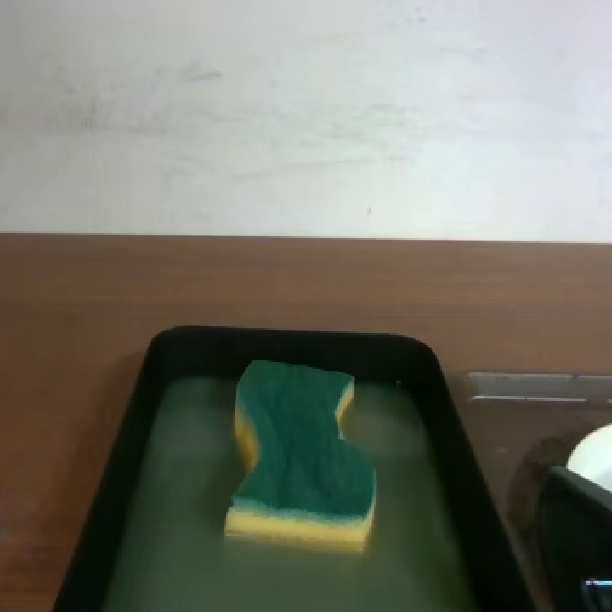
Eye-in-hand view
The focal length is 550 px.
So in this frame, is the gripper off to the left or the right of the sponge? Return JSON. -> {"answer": "left"}
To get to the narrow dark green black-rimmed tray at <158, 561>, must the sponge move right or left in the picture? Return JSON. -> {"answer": "left"}
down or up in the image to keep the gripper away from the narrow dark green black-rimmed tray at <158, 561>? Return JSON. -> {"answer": "up"}
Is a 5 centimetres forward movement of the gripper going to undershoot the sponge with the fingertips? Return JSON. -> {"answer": true}
